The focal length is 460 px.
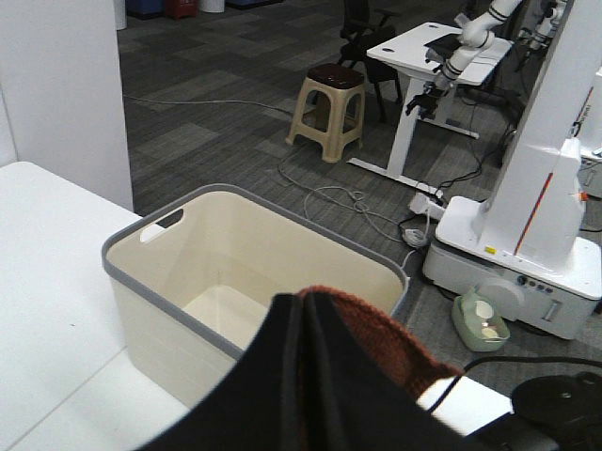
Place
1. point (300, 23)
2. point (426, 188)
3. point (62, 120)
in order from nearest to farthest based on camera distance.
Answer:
1. point (62, 120)
2. point (426, 188)
3. point (300, 23)

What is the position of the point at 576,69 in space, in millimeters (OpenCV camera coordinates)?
(905, -442, 1532)

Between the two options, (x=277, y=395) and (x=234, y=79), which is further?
(x=234, y=79)

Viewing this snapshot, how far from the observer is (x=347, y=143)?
3.030 m

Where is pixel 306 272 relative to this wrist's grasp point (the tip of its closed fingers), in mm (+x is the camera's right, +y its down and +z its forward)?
(11, 77, 621)

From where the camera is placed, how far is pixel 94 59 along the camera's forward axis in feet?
4.168

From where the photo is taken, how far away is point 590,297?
1.748m

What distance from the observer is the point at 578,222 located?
68.67 inches

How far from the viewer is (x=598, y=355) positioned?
1.841 metres

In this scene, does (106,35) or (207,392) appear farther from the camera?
(106,35)

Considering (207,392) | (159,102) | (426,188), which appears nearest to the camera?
(207,392)

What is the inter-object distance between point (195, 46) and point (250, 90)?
1.091m

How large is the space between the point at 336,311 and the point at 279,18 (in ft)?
19.230

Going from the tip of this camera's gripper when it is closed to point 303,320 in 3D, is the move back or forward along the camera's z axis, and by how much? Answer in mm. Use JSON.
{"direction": "back", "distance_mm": 19}

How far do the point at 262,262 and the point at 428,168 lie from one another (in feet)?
7.637

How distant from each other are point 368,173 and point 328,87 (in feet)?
1.800

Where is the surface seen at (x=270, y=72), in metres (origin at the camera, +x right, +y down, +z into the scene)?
(-0.247, -1.137, 3.994)

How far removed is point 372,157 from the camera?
293.3 cm

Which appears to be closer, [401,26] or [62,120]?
[62,120]

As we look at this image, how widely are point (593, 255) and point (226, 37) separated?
387.4 cm

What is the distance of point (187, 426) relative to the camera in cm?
6.4

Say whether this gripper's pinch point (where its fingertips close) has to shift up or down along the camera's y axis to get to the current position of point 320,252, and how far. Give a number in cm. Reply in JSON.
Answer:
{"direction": "down", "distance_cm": 4.1}

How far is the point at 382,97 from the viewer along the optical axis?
12.217 ft

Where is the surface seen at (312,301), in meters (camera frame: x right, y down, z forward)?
(0.003, 0.023, 0.110)

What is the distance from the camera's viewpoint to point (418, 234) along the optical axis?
2.244 meters

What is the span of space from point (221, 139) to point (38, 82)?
178.3 cm

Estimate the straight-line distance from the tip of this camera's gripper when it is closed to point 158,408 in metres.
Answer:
0.617
